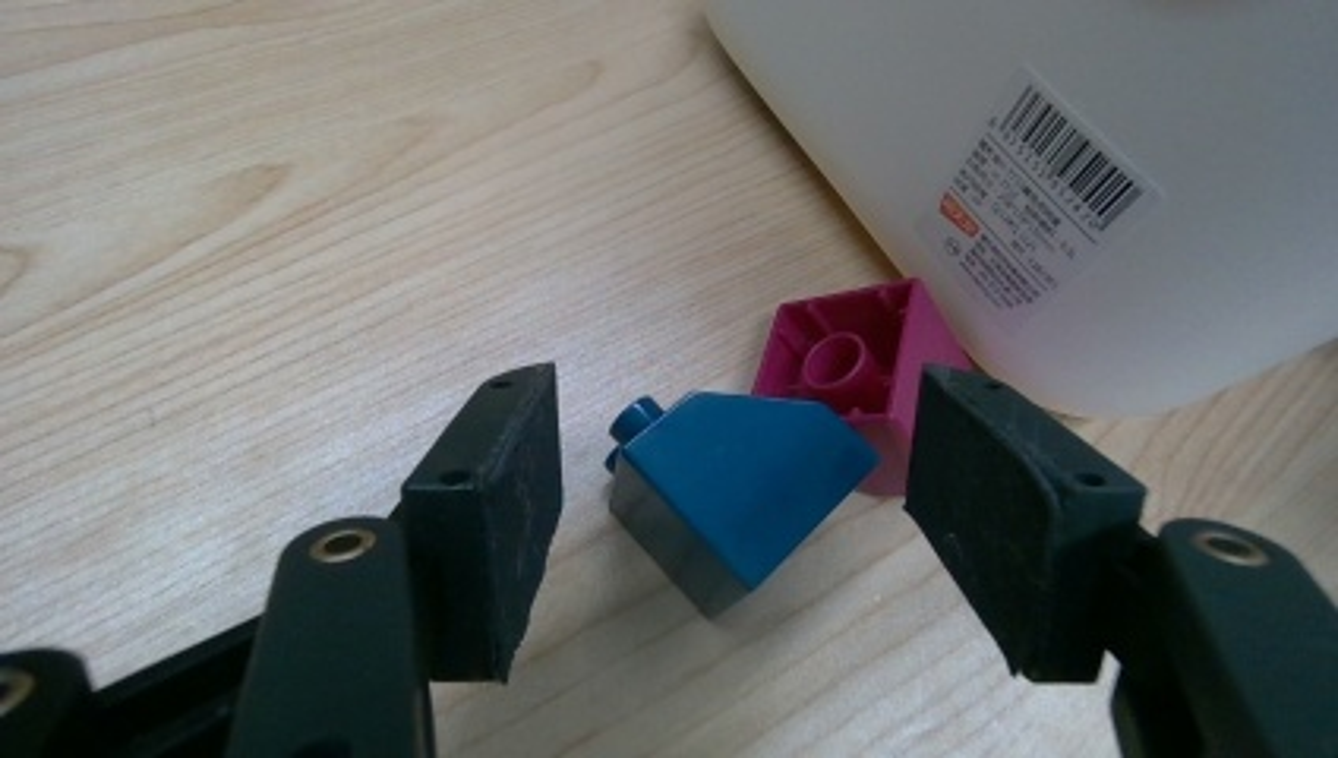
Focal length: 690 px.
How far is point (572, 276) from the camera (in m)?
0.154
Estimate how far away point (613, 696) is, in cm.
11.8
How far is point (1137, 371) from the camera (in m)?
0.122
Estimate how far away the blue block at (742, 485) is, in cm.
10.6
